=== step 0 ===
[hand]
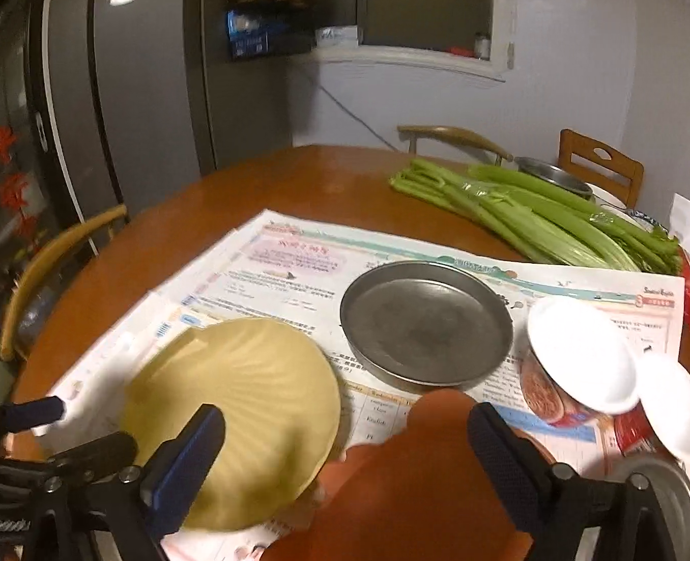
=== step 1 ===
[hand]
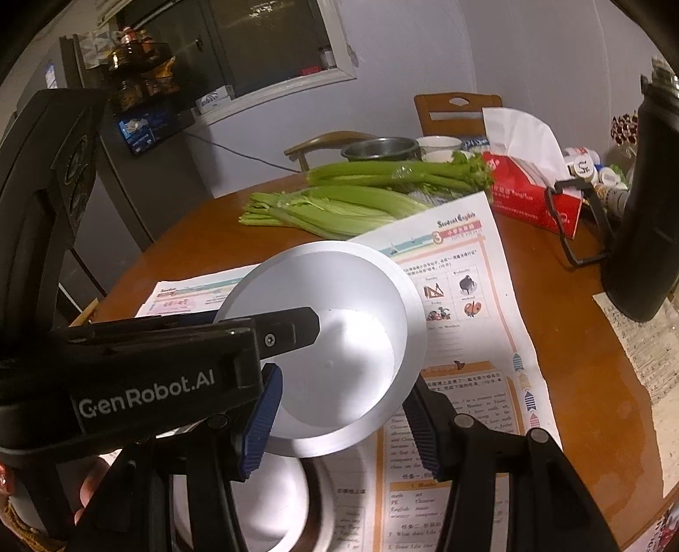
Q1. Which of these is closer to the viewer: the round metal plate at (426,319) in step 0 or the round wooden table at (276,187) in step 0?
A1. The round metal plate

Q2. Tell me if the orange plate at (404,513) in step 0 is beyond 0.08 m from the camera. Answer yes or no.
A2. Yes

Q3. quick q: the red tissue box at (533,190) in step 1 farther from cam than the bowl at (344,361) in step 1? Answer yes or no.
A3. Yes

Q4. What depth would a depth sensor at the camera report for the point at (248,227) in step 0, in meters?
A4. ~0.385 m

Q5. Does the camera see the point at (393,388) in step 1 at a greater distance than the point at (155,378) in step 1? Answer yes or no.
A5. Yes

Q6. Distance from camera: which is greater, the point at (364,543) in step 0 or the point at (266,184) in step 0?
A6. The point at (266,184) in step 0

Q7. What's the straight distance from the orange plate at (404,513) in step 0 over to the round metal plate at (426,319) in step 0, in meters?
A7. ~0.163 m

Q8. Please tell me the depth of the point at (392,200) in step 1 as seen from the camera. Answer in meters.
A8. ~0.306 m

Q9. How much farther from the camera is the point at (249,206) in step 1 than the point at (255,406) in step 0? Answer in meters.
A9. 0.319 m

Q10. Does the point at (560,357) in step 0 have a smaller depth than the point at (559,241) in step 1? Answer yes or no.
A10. Yes

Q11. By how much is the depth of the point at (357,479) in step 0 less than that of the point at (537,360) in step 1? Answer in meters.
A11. 0.050 m

